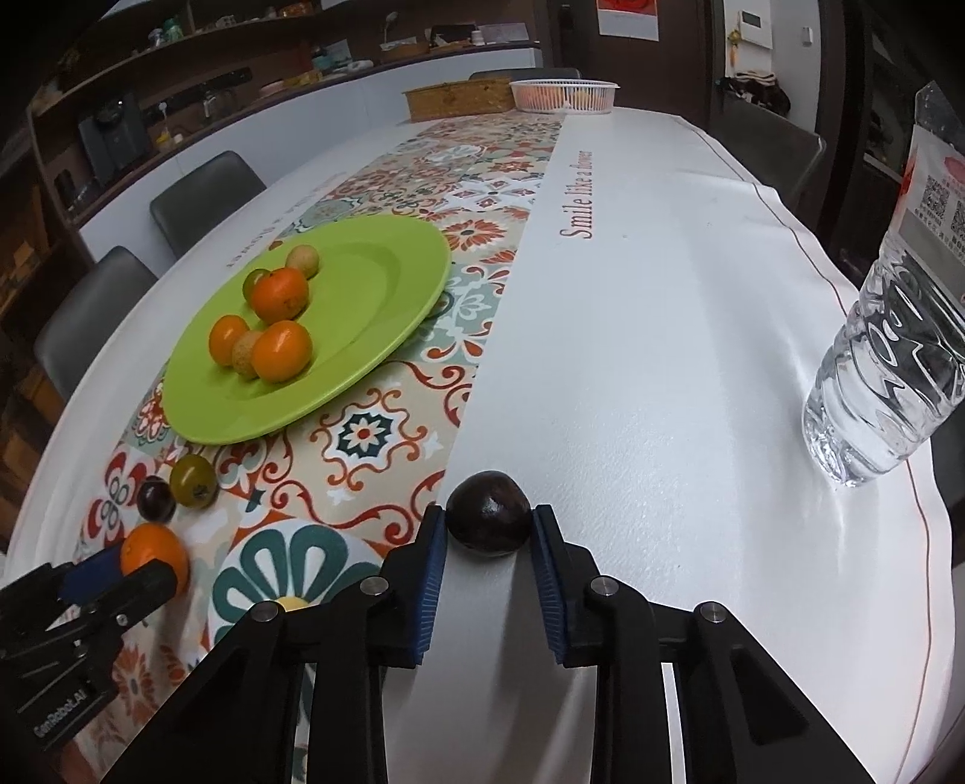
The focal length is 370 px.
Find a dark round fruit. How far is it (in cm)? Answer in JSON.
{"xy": [488, 512], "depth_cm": 11.0}
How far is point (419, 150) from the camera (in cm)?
47.7
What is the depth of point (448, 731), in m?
0.09
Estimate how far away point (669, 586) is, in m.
0.11
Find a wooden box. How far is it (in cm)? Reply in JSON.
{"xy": [458, 100], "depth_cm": 65.2}
